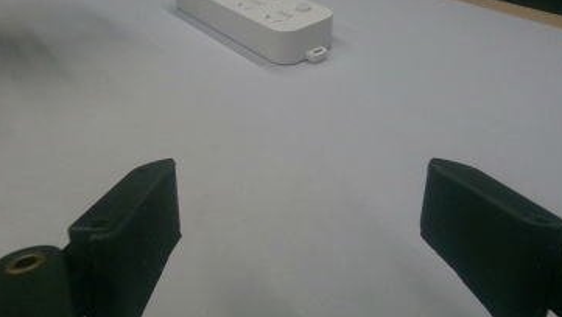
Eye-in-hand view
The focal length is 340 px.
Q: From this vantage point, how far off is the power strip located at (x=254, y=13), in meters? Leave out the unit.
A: 0.30
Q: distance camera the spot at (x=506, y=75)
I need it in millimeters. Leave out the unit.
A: 288
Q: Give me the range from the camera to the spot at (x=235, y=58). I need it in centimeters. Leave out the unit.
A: 30
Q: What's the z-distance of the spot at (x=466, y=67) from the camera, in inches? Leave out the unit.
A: 12
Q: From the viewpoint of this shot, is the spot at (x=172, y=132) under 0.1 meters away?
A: Nope
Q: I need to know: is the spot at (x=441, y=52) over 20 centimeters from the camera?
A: Yep
